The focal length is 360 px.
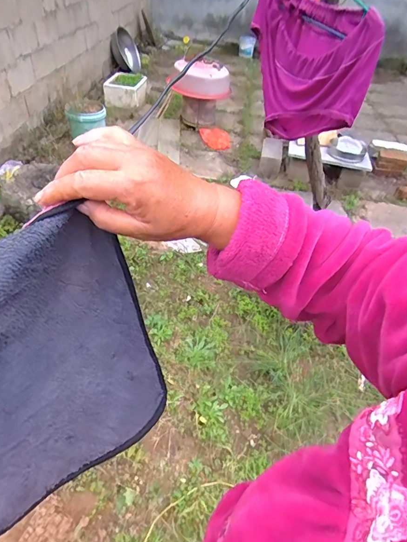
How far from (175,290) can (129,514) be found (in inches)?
39.89

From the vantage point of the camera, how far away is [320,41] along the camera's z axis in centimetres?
75.1

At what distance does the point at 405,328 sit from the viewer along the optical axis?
0.269 metres

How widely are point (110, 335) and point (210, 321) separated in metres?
1.478

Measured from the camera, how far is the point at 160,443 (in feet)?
4.364

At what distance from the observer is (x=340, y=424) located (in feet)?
4.736

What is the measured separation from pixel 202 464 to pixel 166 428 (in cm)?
18.1

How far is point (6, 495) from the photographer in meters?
0.301

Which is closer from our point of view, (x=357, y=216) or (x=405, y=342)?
(x=405, y=342)

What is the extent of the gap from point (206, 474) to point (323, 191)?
1.109m

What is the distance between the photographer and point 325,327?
0.388 meters

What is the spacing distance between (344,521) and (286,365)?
4.773ft

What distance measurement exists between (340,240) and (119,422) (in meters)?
0.291

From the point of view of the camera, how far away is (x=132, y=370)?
0.394 m

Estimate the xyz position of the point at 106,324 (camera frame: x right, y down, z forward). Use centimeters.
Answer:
(-9.9, 5.5, 37.6)

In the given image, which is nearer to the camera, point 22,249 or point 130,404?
point 22,249

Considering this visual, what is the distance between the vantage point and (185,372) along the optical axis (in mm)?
1555

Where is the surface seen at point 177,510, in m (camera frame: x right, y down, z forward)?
(-0.081, 0.769, 1.181)

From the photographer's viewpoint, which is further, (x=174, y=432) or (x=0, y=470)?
(x=174, y=432)

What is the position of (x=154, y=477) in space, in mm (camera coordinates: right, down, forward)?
(-167, 704, 1257)

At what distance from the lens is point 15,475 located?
1.012 feet

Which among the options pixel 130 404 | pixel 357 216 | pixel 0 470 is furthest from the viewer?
pixel 357 216

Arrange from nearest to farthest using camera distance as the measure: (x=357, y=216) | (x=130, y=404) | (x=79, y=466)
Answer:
(x=79, y=466) < (x=130, y=404) < (x=357, y=216)
